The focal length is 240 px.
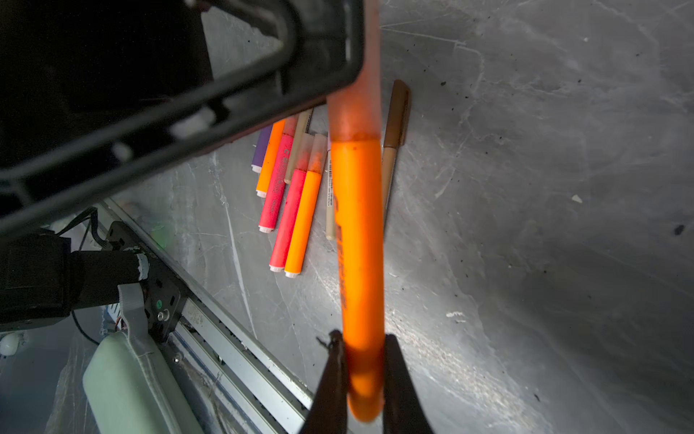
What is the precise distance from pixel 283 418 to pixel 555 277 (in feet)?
0.837

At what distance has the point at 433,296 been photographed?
193mm

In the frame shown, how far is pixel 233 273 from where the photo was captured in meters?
0.278

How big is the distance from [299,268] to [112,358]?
0.230 metres

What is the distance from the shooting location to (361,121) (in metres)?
0.064

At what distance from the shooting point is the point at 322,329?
8.92 inches

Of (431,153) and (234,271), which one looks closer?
(431,153)

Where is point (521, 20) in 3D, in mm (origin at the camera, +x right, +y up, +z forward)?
(126, 140, 193)

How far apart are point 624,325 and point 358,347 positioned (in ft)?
0.585

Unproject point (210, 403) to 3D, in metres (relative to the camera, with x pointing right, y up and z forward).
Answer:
(-0.161, -0.194, 0.259)

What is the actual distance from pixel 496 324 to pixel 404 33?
246mm

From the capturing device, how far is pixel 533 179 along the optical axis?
177 millimetres

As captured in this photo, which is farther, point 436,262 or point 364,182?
point 436,262

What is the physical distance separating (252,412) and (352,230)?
0.896 feet

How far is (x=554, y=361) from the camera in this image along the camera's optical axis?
160 mm

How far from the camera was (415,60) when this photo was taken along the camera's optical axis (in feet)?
0.733

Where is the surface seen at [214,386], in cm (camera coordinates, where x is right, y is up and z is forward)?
(-15.8, -17.8, 26.1)

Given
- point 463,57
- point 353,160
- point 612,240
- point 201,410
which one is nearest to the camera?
point 353,160

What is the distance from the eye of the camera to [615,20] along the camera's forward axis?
16.9 centimetres

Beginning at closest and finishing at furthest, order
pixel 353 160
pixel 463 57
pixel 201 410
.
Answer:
pixel 353 160 → pixel 463 57 → pixel 201 410

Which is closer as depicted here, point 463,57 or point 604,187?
point 604,187

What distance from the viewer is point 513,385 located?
0.547ft
